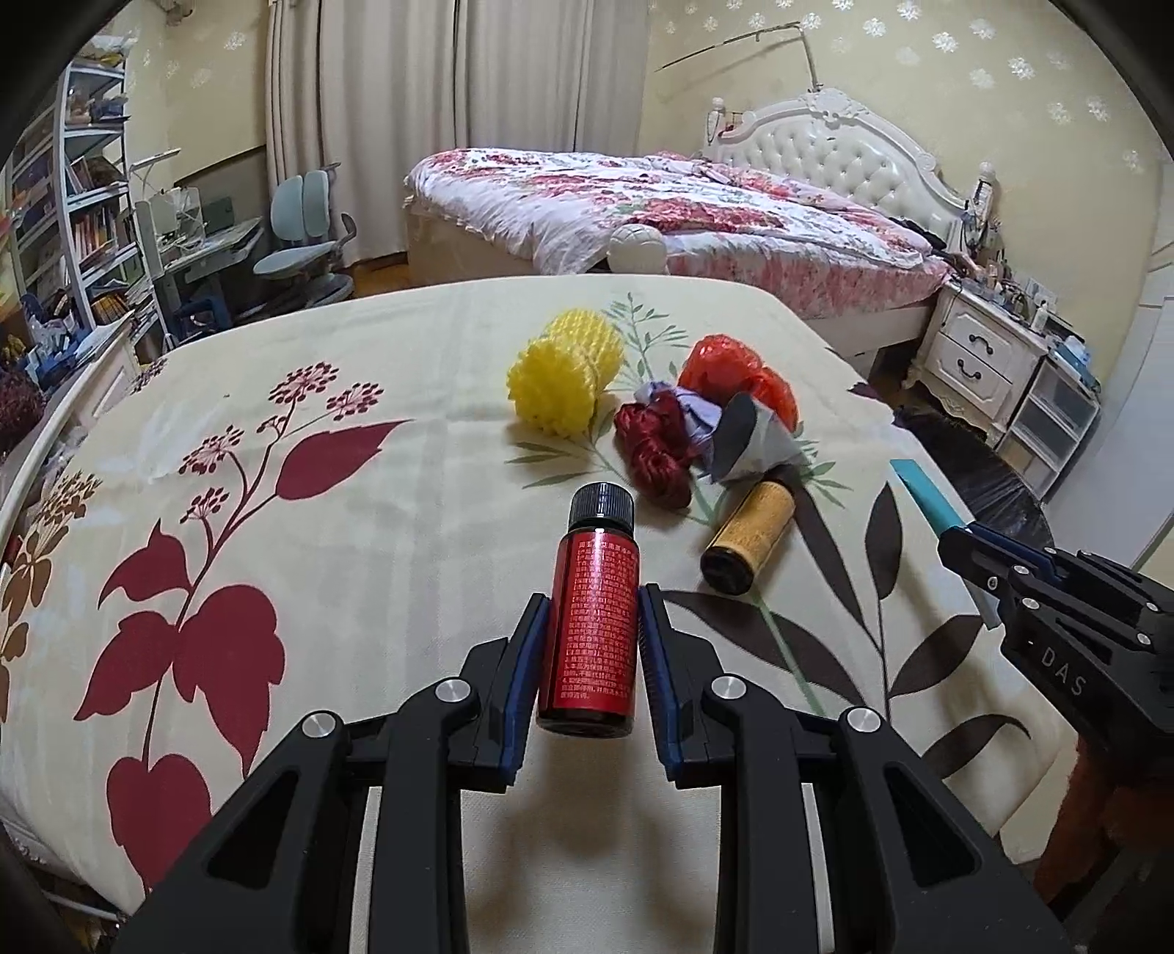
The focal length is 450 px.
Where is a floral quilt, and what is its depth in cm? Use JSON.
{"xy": [829, 256], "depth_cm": 89.1}
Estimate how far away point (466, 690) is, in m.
0.07
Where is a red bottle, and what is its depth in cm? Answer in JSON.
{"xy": [588, 667], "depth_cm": 9.5}
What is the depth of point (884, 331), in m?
1.28
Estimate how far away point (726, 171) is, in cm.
162.3
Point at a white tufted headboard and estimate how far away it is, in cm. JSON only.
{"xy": [825, 140], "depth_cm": 163.8}
